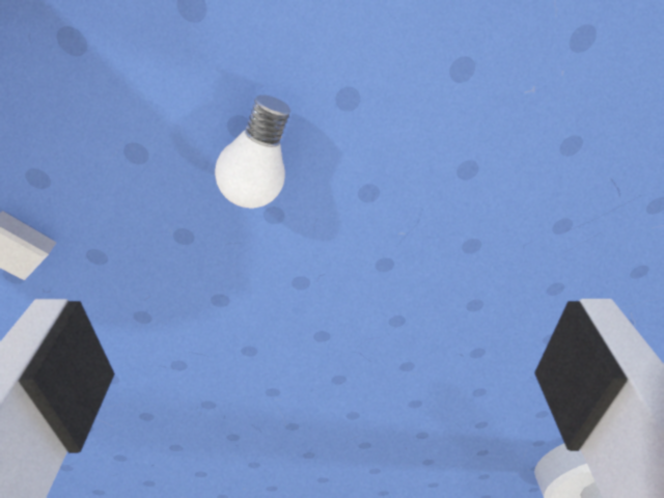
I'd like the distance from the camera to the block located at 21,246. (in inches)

Maybe 6.7 in.

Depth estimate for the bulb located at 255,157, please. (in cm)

Approximately 14.3 cm.

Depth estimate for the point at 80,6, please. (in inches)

Maybe 5.2 in.

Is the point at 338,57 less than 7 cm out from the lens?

nope

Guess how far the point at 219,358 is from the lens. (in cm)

Maybe 23.5 cm.

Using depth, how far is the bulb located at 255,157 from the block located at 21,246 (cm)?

It comes to 10.1 cm.

